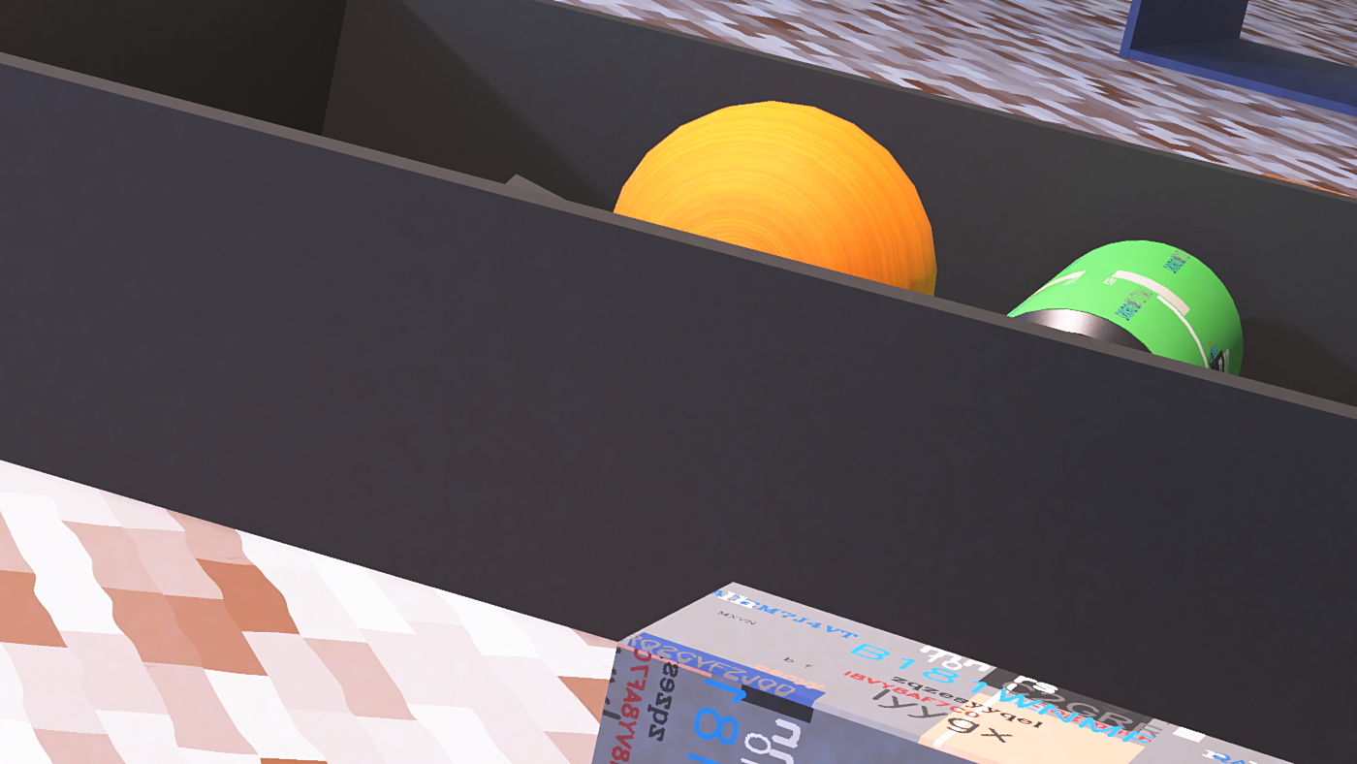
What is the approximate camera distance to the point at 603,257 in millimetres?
576

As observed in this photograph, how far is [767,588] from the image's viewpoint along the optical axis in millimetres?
578

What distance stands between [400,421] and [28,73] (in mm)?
97

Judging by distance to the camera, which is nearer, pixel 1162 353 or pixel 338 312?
pixel 338 312

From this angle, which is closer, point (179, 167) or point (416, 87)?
point (179, 167)

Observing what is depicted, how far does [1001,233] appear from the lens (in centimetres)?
84.9

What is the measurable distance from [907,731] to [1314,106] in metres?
1.409

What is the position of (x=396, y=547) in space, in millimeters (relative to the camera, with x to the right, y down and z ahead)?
(-52, 31, 596)

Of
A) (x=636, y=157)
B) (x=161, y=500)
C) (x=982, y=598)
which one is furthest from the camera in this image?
(x=636, y=157)

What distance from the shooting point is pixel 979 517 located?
56.5 cm

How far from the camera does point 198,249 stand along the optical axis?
23.53 inches

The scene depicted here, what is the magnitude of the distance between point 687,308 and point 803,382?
0.081ft

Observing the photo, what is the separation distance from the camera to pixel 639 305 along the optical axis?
1.888 feet

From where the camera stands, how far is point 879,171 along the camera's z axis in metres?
0.725

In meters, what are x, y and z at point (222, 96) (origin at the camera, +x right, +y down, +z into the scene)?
(-0.117, -0.073, 0.823)

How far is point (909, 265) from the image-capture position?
0.723 metres

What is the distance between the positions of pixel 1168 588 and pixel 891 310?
0.068 metres

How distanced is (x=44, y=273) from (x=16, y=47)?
0.115 meters

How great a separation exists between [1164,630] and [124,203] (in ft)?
0.681

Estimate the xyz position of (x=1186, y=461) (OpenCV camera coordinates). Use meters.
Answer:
(0.088, 0.014, 0.553)

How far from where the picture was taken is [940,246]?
2.803 ft

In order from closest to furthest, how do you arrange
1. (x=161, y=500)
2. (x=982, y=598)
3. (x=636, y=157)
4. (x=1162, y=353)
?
1. (x=982, y=598)
2. (x=161, y=500)
3. (x=1162, y=353)
4. (x=636, y=157)

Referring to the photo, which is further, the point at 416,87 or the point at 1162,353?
the point at 416,87
